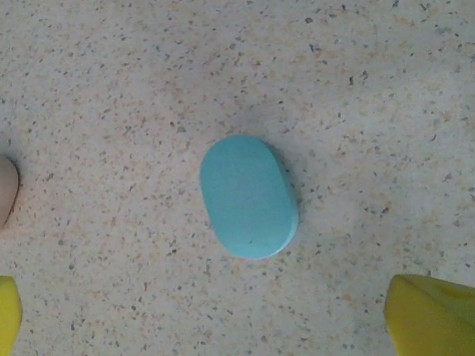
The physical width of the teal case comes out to 41 mm.
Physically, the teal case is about 57 mm in length.
